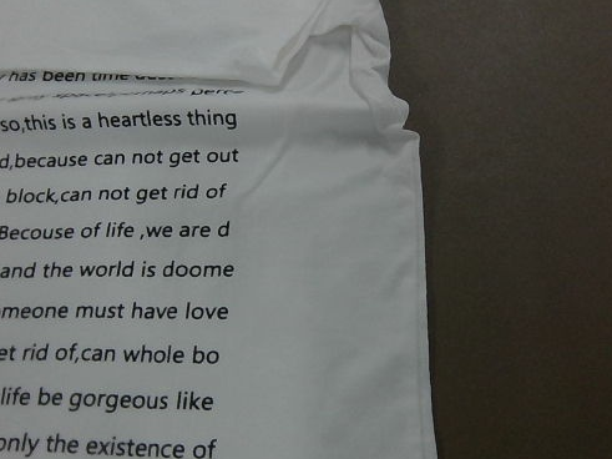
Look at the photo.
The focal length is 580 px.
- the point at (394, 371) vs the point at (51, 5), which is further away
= point at (51, 5)
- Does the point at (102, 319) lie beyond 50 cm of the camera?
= No.
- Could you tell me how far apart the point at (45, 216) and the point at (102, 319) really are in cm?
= 7.4
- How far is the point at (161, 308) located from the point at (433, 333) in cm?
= 14.2
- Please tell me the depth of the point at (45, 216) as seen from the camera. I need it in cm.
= 34.0
